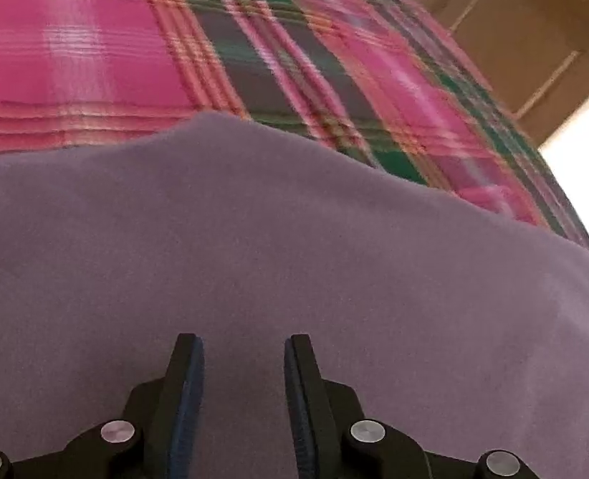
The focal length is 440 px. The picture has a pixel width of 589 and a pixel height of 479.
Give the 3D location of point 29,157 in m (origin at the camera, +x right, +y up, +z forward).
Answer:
(-0.090, 0.028, 0.130)

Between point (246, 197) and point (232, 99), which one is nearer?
point (246, 197)

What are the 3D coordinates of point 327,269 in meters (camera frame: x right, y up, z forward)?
(0.012, -0.011, 0.166)

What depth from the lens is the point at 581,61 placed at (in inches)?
43.17

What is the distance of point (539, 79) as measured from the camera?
4.093 feet

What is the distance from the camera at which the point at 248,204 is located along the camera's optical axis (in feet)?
0.535

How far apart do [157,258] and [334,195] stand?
83mm

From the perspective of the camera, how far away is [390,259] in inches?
7.35

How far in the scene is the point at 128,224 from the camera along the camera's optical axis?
5.40 inches

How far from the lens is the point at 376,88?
0.321 metres

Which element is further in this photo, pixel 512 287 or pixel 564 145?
pixel 564 145

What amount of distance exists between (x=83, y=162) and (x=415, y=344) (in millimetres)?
144

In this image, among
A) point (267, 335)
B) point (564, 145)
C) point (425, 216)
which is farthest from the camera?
point (564, 145)

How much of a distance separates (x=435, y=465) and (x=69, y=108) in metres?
0.187

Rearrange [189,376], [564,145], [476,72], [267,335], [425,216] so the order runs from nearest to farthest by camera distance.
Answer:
[189,376] → [267,335] → [425,216] → [476,72] → [564,145]

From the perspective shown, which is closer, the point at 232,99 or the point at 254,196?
the point at 254,196

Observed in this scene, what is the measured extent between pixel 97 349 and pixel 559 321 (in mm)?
252

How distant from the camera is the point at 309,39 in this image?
0.317m

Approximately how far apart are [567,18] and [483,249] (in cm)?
140.8

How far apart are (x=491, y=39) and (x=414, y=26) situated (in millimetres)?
1173

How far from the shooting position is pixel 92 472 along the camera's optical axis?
0.204 ft

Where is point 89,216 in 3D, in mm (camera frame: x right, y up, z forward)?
(-65, 7, 131)

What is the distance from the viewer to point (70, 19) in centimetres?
20.3
